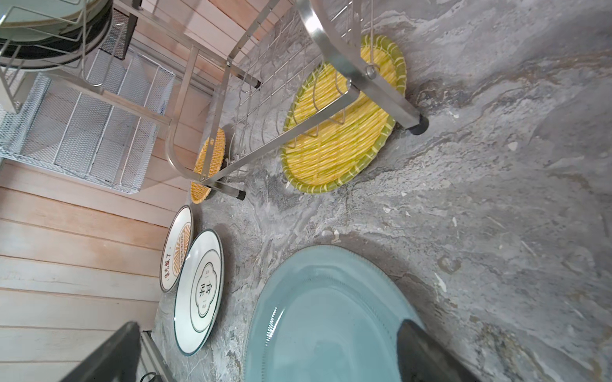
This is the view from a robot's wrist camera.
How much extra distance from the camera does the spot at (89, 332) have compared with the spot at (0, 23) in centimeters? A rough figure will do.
approximately 44 cm
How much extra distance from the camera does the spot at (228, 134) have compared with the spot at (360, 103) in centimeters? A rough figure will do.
approximately 31 cm
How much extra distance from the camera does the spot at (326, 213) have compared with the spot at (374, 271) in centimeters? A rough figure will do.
approximately 9 cm
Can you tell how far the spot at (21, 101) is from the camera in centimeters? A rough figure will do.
approximately 26 cm
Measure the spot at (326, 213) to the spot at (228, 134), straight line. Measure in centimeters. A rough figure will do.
approximately 40 cm
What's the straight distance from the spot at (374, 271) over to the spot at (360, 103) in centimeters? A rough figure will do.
approximately 17 cm
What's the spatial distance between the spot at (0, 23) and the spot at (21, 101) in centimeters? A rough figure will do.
approximately 12 cm
